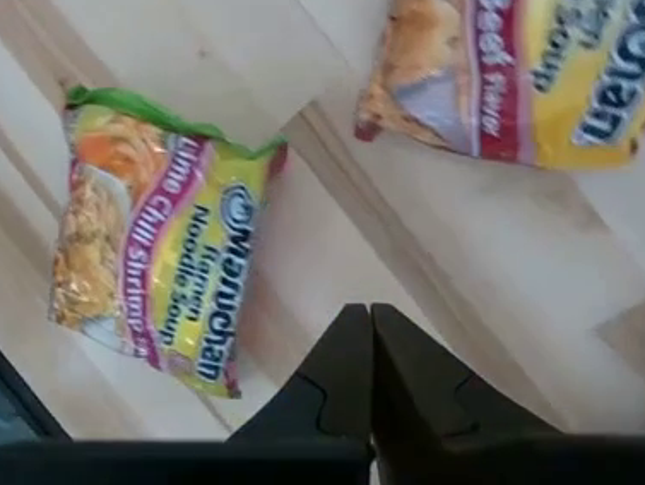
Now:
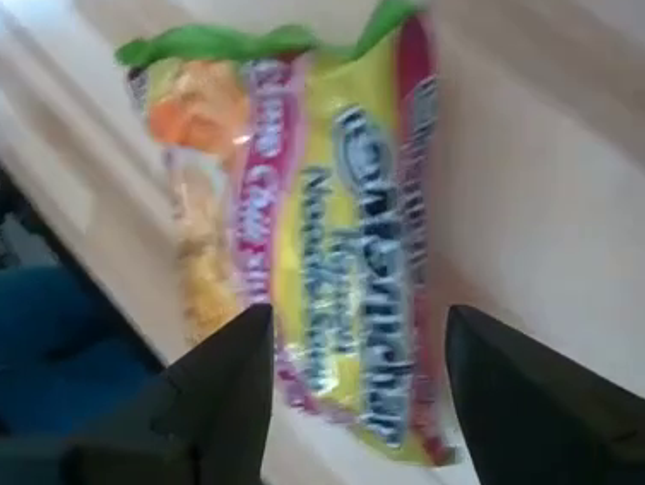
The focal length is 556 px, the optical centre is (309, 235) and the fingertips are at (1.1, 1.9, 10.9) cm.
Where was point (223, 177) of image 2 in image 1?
[126, 196]
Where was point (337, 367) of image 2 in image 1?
[183, 330]
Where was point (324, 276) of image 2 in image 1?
[190, 272]
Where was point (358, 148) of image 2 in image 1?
[235, 204]
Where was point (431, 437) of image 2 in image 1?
[232, 380]
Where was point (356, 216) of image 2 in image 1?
[222, 241]
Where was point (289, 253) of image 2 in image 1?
[169, 254]
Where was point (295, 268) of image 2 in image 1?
[172, 263]
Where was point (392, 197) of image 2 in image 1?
[250, 235]
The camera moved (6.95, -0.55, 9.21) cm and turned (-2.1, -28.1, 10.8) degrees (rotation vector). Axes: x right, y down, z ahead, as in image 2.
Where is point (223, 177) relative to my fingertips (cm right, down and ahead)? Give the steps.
Match in image 1: (126, 196)
Lens distortion: small
Without the rotation = (126, 196) rotated by (2.1, 28.1, -10.8) degrees = (398, 185)
Parallax in x = 398 - 223 = 175 px
Pixels from centre = 398 - 309 = 89 px
Depth = (focal length × move right - pixels from centre × move ahead) / parallax = (556 × 6.95 - 89 × 9.21) / 175 = (3864.2 - 819.69) / 175 = 3044.51 / 175 = 17.4 cm
Right of the camera = (x - centre x) × depth / focal length = (223 - 309) × 17.4 / 556 = -2.7 cm
Down from the camera = (y - centre y) × depth / focal length = (177 - 235) × 17.4 / 556 = -1.8 cm
Offset = (right, down, depth) - fingertips = (-2.7, -1.8, 17.4) - (1.1, 1.9, 10.9) = (-3.8, -3.7, 6.5) cm
Between the fingers? no
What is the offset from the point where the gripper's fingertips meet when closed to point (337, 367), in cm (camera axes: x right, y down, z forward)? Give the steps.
Match in image 1: (183, 330)
Lens distortion: small
Without the rotation = (183, 330) rotated by (2.1, 28.1, -10.8) degrees = (479, 306)
Parallax in x = 479 - 337 = 142 px
Pixels from centre = 479 - 309 = 170 px
Depth = (focal length × move right - pixels from centre × move ahead) / parallax = (556 × 6.95 - 170 × 9.21) / 142 = (3864.2 - 1565.7) / 142 = 2298.5 / 142 = 16.2 cm
Right of the camera = (x - centre x) × depth / focal length = (337 - 309) × 16.2 / 556 = 0.8 cm
Down from the camera = (y - centre y) × depth / focal length = (367 - 235) × 16.2 / 556 = 3.8 cm
Offset = (right, down, depth) - fingertips = (0.8, 3.8, 16.2) - (1.1, 1.9, 10.9) = (-0.3, 1.9, 5.3) cm
Between the fingers? no
